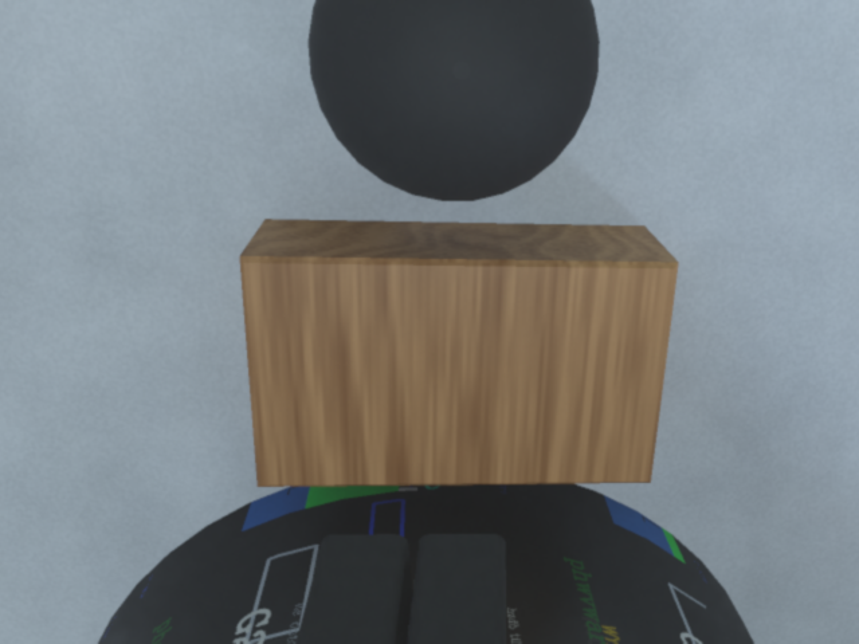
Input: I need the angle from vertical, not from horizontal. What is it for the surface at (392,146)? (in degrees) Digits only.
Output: 51
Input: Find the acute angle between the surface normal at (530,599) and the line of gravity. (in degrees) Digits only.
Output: 90
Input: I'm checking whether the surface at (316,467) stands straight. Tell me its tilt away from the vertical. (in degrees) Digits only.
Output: 90
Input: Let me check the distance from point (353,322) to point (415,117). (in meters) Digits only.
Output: 0.04
